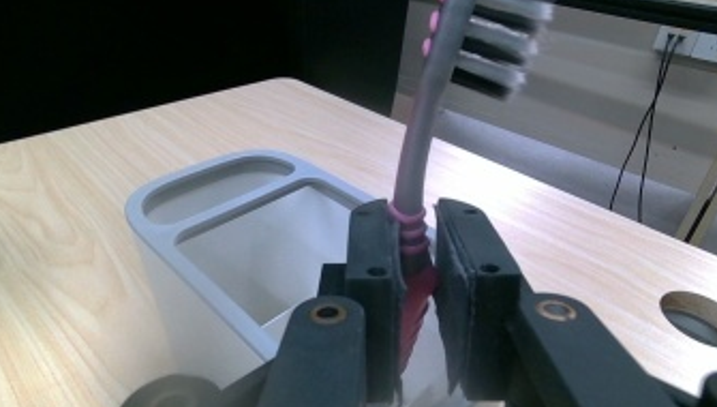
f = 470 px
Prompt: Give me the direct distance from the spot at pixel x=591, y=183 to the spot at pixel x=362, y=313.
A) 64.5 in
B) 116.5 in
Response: A

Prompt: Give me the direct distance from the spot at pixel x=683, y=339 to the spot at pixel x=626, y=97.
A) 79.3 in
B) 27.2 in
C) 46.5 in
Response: C

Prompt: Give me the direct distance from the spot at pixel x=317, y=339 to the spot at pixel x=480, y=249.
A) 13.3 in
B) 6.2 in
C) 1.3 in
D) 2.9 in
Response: C

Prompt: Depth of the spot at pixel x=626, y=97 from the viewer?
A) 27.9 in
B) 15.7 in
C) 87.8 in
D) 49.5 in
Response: D

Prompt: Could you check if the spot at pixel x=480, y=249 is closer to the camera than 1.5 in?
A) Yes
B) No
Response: B

